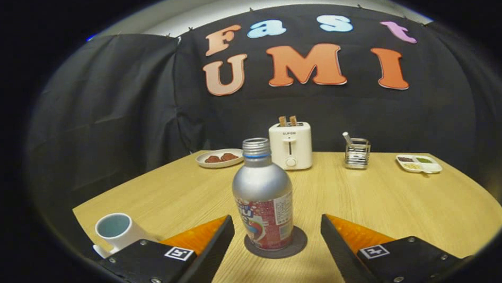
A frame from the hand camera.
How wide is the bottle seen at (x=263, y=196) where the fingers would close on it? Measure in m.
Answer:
The real width of the bottle seen at (x=263, y=196) is roughly 0.070 m.
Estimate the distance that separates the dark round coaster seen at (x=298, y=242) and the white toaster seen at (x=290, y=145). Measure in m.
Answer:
The vector from the dark round coaster seen at (x=298, y=242) to the white toaster seen at (x=290, y=145) has a length of 0.385 m.
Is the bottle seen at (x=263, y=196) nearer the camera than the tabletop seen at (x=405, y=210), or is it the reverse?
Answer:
Between the bottle seen at (x=263, y=196) and the tabletop seen at (x=405, y=210), the one closer to the camera is the bottle.
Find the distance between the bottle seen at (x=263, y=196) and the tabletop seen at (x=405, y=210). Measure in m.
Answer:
The distance from the bottle seen at (x=263, y=196) to the tabletop seen at (x=405, y=210) is 0.337 m.
